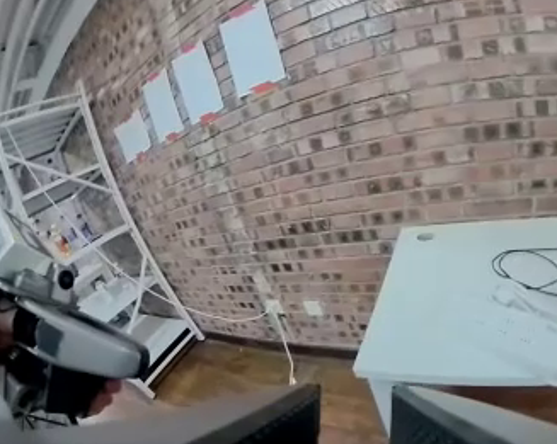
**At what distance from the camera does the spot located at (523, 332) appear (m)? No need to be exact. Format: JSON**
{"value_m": 0.25}

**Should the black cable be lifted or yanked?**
Lifted

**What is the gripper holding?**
The gripper isn't holding anything.

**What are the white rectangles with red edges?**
They are sheets of paper taped to the brick wall.

